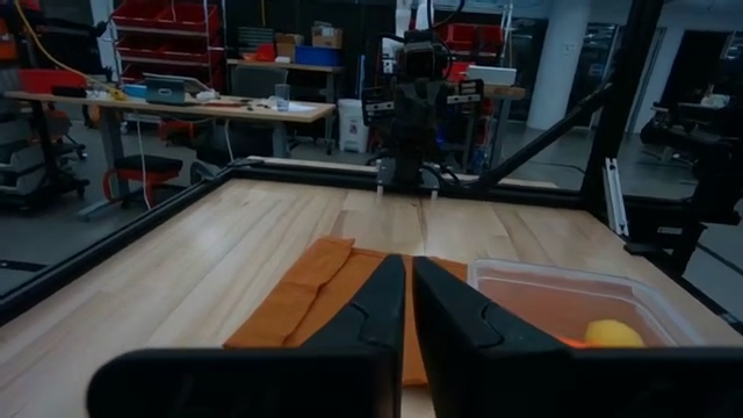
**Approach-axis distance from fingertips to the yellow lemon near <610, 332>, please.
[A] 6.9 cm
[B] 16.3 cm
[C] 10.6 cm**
[B]

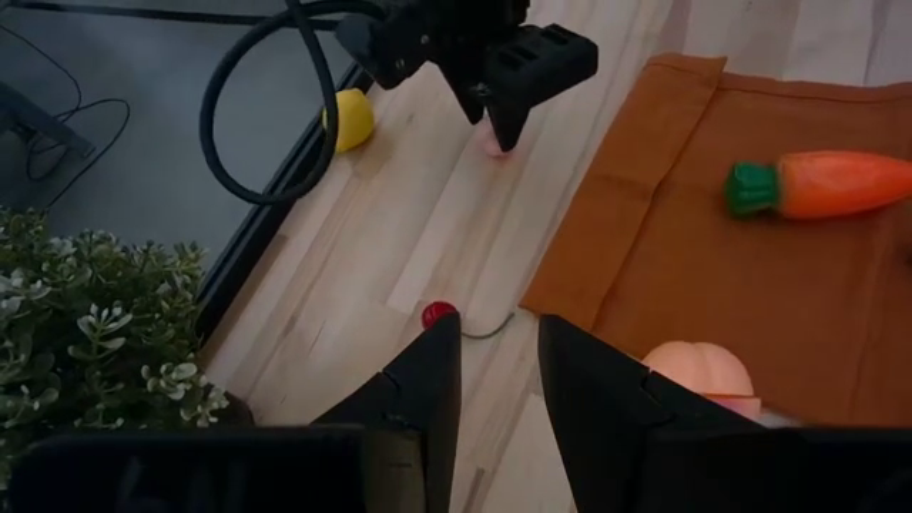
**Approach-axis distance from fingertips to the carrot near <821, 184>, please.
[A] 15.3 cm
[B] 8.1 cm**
[A]

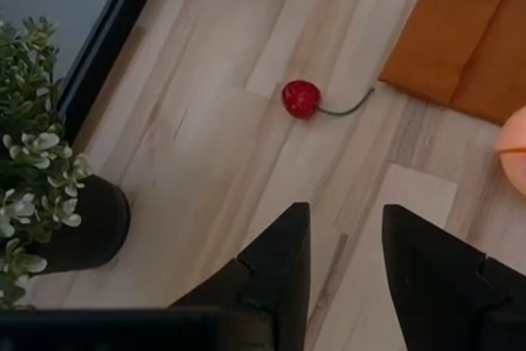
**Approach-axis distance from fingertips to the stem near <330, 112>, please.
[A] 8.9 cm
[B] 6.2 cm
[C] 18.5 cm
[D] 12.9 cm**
[C]

